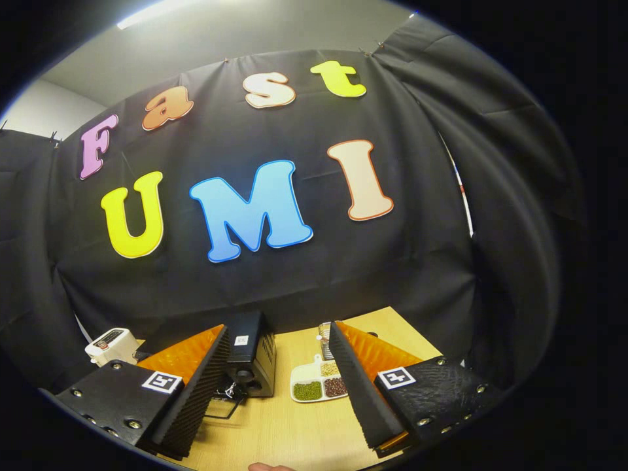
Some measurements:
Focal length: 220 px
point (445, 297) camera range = 72.5cm
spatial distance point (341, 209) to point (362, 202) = 7.8cm
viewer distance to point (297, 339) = 61.8cm
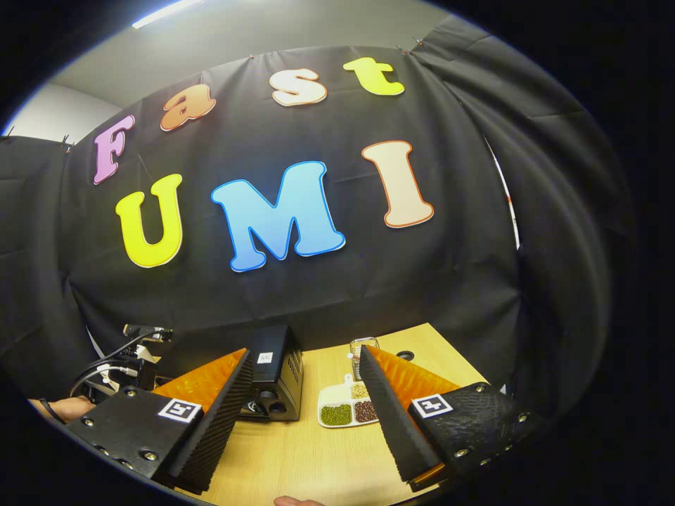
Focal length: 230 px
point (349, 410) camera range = 38.0cm
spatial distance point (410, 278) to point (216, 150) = 74.9cm
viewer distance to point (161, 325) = 56.7cm
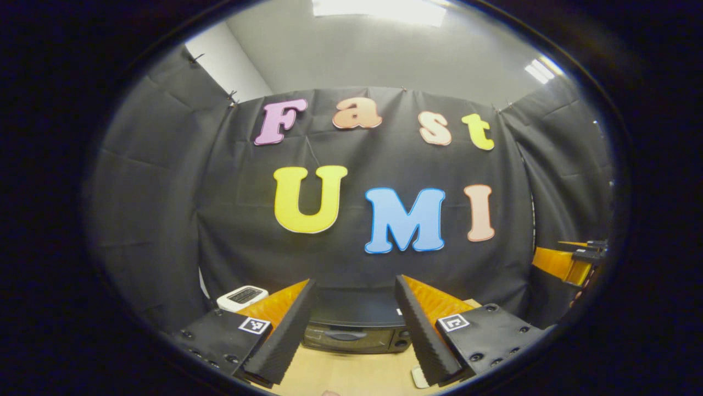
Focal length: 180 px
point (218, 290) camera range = 50.9cm
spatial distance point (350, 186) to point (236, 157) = 56.3cm
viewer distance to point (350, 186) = 63.2cm
